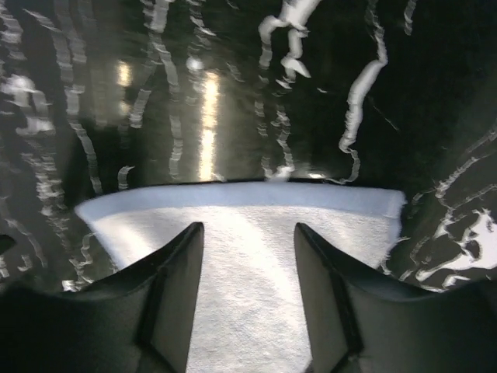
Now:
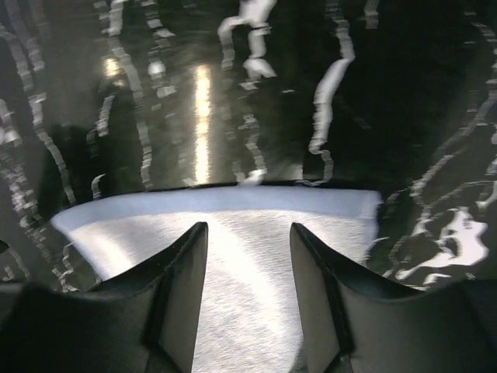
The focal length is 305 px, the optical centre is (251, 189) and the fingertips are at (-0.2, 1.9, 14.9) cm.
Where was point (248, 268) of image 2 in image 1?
[271, 263]
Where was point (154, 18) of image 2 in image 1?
[197, 18]
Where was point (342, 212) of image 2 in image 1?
[367, 211]
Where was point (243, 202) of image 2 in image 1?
[270, 197]
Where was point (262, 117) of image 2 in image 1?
[294, 116]
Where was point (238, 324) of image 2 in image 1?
[257, 319]
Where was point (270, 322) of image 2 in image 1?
[291, 318]
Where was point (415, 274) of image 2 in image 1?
[434, 276]
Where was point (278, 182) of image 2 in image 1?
[305, 179]
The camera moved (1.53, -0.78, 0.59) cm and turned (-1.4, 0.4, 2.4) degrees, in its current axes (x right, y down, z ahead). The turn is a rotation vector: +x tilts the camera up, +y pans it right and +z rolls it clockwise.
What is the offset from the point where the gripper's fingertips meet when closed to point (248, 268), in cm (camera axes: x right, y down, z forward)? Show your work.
Match in image 1: (271, 263)
Lens distortion: small
With the camera's turn undone = (271, 263) rotated by (1.4, -0.4, -2.4) degrees = (272, 254)
Disparity in x = 272 - 248 = 24 px
Pixels from centre = 272 - 251 = 21 px
Depth = (focal length * move right - pixels from centre * move ahead) / disparity = (305 * 1.53 - 21 * 0.59) / 24 = (466.65 - 12.39) / 24 = 454.26 / 24 = 18.9 cm
Right of the camera = (x - centre x) * depth / focal length = (248 - 251) * 18.9 / 305 = -0.2 cm
Down from the camera = (y - centre y) * depth / focal length = (268 - 189) * 18.9 / 305 = 4.9 cm
From the fingertips = (right, down, depth) - fingertips = (-0.2, 4.9, 18.9) - (-0.2, 1.9, 14.9) = (0.0, 3.0, 4.0) cm
Between the fingers? no
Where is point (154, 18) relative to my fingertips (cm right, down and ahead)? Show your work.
Match in image 1: (197, 18)
Lens distortion: small
With the camera's turn undone = (197, 18) rotated by (1.4, -0.4, -2.4) degrees = (187, 10)
Disparity in x = 187 - 154 = 33 px
Pixels from centre = 187 - 251 = -64 px
Depth = (focal length * move right - pixels from centre * move ahead) / disparity = (305 * 1.53 - (-64) * 0.59) / 33 = (466.65 - (-37.76)) / 33 = 504.41 / 33 = 15.3 cm
Right of the camera ≈ -5.0 cm
Down from the camera ≈ -8.7 cm
From the fingertips = (right, down, depth) - fingertips = (-5.0, -8.7, 15.3) - (-0.2, 1.9, 14.9) = (-4.8, -10.6, 0.4) cm
Between the fingers? no
